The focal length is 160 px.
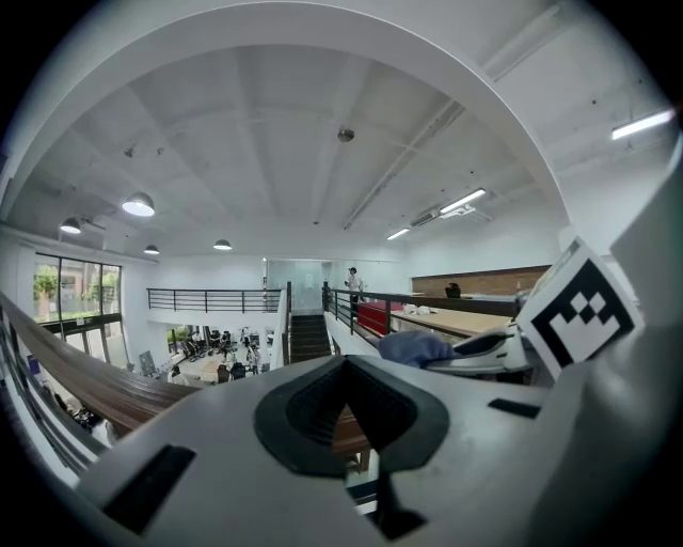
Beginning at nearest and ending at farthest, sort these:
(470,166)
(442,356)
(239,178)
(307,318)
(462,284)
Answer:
(442,356) → (470,166) → (239,178) → (462,284) → (307,318)

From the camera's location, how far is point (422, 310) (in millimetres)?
1896

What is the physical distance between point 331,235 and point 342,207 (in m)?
1.556

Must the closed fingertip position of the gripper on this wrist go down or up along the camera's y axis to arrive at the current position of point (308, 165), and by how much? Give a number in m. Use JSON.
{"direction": "up", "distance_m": 2.462}

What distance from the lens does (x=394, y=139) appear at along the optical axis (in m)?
2.258

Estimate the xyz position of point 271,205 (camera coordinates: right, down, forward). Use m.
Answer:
(-2.350, -2.261, 4.668)

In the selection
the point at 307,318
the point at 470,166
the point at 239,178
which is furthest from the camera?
the point at 307,318

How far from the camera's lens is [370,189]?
13.008ft

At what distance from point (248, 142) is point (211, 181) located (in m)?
1.655

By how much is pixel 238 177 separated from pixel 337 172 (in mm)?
2392

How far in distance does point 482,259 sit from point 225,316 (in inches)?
345.52

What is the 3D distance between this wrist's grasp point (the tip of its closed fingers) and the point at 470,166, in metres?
4.094

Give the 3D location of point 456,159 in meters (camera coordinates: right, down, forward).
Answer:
(2.145, -2.249, 2.339)

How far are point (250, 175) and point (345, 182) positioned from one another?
2.301 meters

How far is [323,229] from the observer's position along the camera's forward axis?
6293 millimetres

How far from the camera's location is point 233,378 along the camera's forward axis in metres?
4.392

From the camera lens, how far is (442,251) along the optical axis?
521.7 cm

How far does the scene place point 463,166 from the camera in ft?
8.001

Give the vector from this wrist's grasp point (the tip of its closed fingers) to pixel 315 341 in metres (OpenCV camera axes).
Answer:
(-0.970, 2.072, 4.875)

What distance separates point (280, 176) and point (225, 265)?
13.777 feet

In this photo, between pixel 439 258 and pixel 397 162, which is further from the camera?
pixel 439 258

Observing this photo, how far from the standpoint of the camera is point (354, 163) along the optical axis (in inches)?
118.37

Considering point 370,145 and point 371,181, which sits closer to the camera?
point 370,145

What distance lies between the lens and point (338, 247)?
6.496 metres

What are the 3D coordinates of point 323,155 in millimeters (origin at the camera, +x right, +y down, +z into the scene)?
(-420, -2412, 2767)

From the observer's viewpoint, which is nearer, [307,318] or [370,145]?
[370,145]

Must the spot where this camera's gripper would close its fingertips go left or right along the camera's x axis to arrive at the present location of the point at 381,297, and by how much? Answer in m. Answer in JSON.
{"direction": "right", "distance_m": 0.467}
